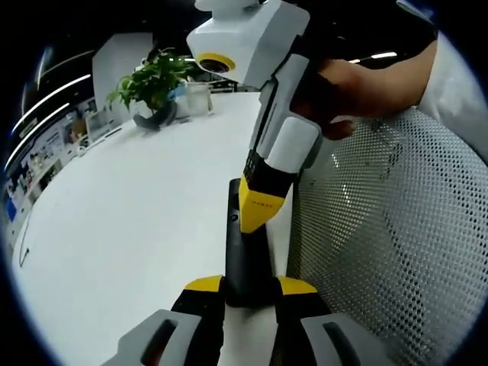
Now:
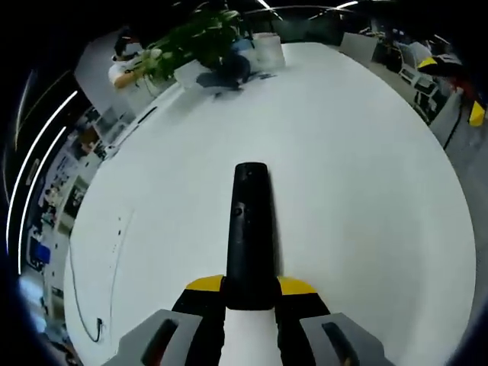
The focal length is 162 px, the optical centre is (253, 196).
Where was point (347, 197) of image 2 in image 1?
[120, 207]
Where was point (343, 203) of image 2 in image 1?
[115, 210]
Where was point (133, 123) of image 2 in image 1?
[105, 135]
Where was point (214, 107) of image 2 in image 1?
[135, 142]
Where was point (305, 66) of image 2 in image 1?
[224, 114]
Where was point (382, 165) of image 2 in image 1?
[160, 192]
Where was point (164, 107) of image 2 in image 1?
[123, 131]
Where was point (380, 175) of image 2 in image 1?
[150, 199]
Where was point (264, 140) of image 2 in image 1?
[124, 170]
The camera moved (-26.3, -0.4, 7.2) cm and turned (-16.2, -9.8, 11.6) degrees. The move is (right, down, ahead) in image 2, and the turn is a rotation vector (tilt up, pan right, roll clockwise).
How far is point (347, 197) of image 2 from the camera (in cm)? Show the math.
Match in image 1: (120, 207)
Lens distortion: too large to triangulate
Estimated depth ≈ 14.7 cm
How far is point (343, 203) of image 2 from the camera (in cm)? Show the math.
Match in image 1: (115, 210)
Lens distortion: too large to triangulate
Estimated depth ≈ 14.4 cm
